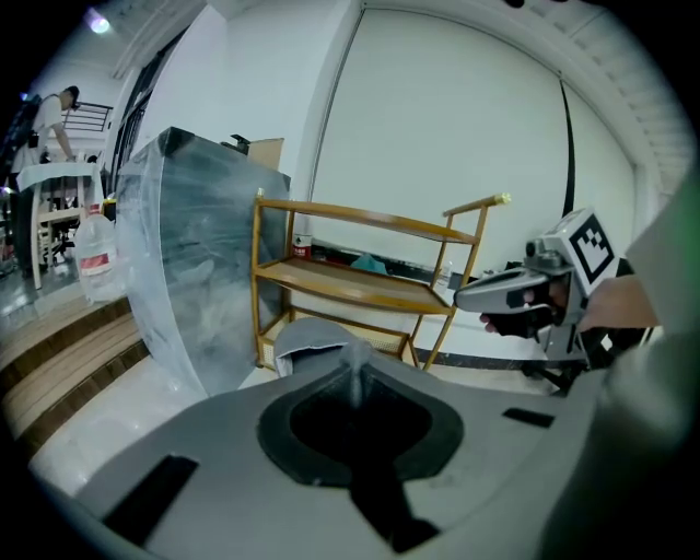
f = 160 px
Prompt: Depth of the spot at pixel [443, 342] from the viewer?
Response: About 79.2 cm.

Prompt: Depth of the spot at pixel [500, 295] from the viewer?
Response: About 13.7 cm.

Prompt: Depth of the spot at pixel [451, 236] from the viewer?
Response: About 38.4 cm.

